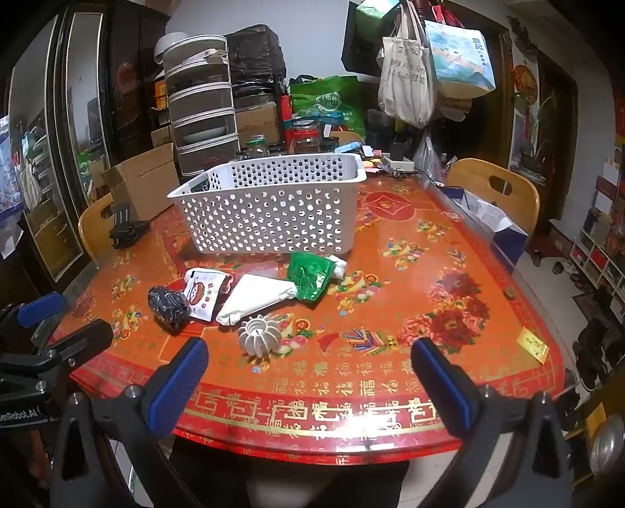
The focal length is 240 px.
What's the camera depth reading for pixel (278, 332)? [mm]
229 mm
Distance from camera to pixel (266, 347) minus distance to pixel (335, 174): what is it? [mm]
-242 mm
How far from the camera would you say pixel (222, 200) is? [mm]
308 mm
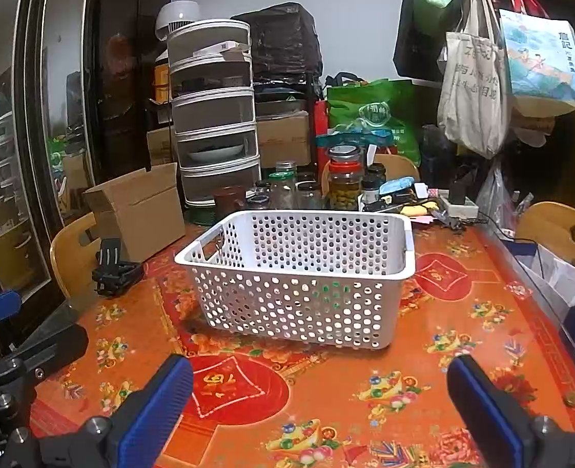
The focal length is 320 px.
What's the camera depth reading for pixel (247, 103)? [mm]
822 mm
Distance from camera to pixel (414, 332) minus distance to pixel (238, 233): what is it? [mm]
-162 mm
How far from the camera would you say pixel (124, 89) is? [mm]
1158 mm
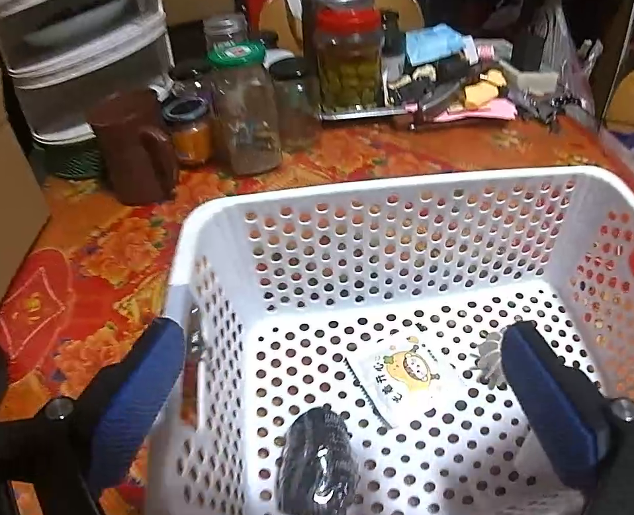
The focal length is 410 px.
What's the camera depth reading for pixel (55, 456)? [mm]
64 mm
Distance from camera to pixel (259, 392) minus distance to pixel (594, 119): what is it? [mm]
-245 mm
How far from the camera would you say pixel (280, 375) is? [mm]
290 mm
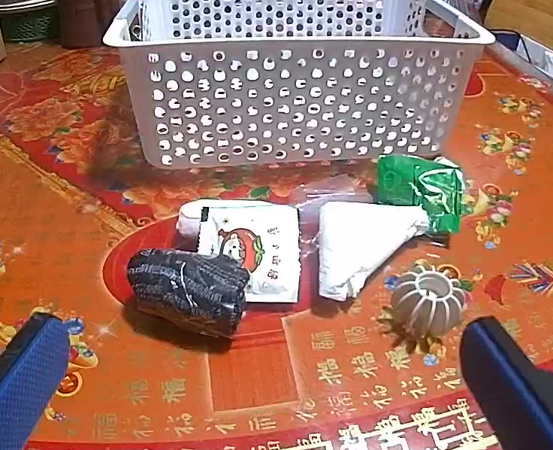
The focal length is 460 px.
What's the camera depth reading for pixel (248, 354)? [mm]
263 mm
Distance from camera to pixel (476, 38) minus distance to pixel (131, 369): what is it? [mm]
91 mm
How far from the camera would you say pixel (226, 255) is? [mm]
268 mm
